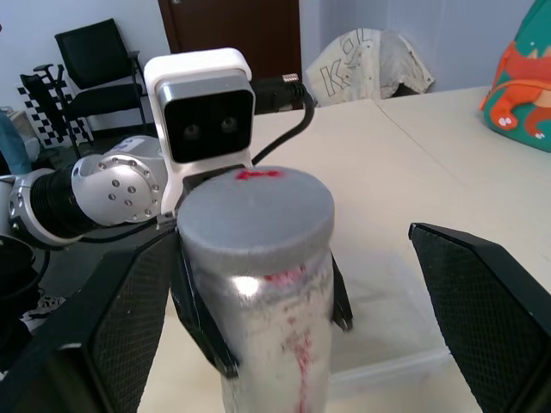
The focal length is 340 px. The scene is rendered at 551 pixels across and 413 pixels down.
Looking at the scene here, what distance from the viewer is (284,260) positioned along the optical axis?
0.303 feet

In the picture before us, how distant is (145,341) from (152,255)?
0.02 metres

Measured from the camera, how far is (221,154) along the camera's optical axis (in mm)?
175

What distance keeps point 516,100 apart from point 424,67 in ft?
2.28

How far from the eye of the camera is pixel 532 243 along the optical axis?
34.1 cm

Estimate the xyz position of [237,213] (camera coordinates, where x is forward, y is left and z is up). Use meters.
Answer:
(0.102, 0.010, -0.002)

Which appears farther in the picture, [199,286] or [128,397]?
[199,286]

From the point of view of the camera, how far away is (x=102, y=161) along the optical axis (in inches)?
9.61

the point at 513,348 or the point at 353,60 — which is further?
the point at 353,60

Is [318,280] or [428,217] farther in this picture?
[428,217]

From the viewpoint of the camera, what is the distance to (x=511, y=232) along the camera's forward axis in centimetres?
35.6

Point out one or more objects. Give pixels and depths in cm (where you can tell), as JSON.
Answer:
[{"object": "lid", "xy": [255, 214], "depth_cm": 10.0}, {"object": "clear plastic box", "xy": [393, 348]}]

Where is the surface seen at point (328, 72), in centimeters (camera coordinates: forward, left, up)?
(143.2, -25.0, 56.5)

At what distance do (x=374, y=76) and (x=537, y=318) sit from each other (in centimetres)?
128.9

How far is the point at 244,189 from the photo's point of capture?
11.2cm

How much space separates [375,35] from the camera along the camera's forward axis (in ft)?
4.16

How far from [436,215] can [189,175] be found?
12.46 inches

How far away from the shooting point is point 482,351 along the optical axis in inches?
2.74
